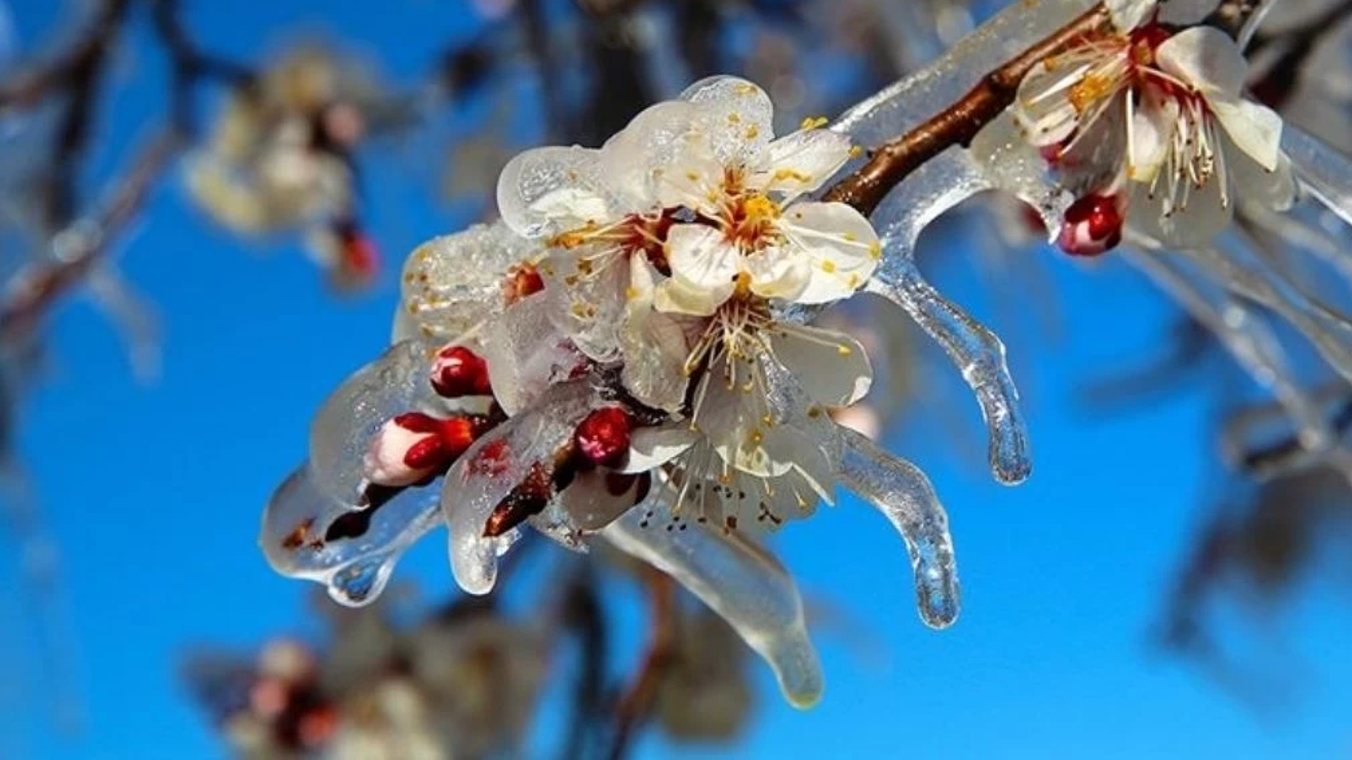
The range from the camera to the spot at (1023, 105) is 22.9 cm.
Seen from the camera, the icicle at (942, 312) lies at a depth of 22.7 cm.
The segment joining the spot at (763, 321) and the icicle at (942, 312) has a length of 2.1 cm.
From the spot at (1023, 105) to the spot at (554, 165) it is 4.8 cm.
The spot at (554, 165) is at a depth of 21.9 cm.
The distance from the camera to the spot at (763, 321) is 21.6 cm.
